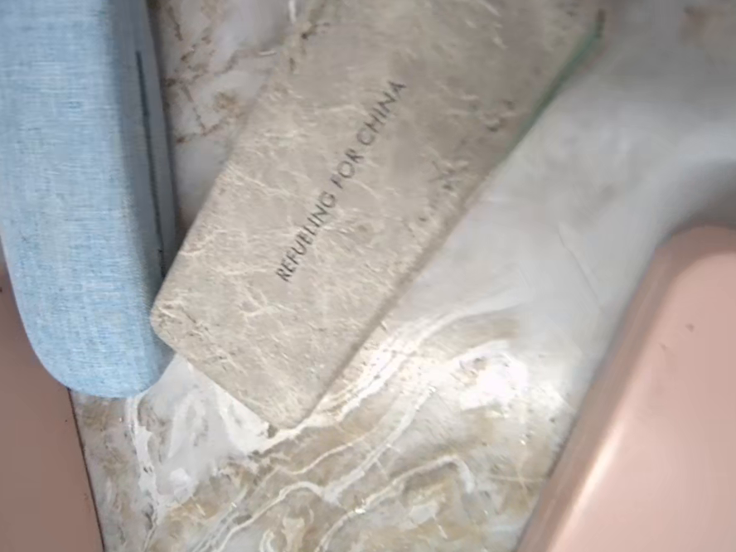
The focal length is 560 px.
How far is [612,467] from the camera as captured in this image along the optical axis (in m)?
0.170

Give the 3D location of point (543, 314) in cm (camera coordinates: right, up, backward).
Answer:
(5.9, -1.2, -19.2)

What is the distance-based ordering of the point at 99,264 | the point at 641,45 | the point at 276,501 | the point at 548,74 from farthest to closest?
the point at 276,501 → the point at 99,264 → the point at 641,45 → the point at 548,74

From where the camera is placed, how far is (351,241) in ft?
0.545

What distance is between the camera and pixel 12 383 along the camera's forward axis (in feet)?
0.753

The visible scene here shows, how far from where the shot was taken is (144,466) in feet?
0.863

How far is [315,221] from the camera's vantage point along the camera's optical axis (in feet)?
0.548

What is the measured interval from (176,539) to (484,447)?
0.533ft

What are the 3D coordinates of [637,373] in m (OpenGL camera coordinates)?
(0.076, -0.026, -0.161)

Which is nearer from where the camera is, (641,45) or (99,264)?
(641,45)

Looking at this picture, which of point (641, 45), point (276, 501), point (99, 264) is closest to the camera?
point (641, 45)

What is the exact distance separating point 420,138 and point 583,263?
0.233ft

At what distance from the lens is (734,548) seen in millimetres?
167

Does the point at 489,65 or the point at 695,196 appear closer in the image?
the point at 489,65

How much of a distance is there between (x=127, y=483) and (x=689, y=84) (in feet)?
0.907

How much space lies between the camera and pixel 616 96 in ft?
0.549

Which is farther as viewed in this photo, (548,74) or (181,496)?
(181,496)

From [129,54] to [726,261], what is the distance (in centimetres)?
18.2

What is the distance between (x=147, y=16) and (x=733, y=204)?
192 mm

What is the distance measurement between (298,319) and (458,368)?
64 mm

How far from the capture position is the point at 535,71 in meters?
0.141

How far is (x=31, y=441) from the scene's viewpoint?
0.241m

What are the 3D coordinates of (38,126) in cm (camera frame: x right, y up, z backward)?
(-10.7, 4.5, -17.7)
